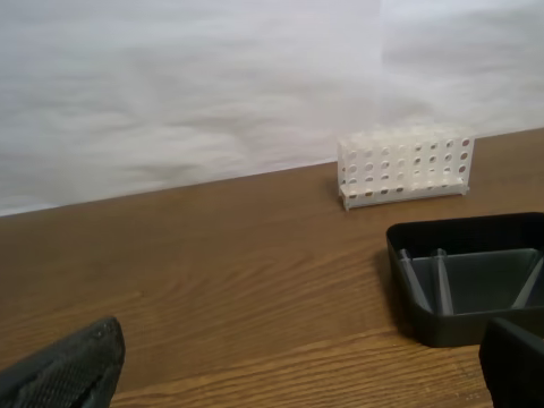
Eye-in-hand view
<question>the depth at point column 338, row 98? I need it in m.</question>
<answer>0.606 m</answer>
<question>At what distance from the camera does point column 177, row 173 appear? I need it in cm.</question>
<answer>62.6 cm</answer>
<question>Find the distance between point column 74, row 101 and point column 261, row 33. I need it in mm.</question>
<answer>287 mm</answer>
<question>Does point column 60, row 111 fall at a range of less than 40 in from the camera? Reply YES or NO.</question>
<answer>YES</answer>
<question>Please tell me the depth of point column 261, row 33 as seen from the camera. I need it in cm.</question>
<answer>54.1 cm</answer>
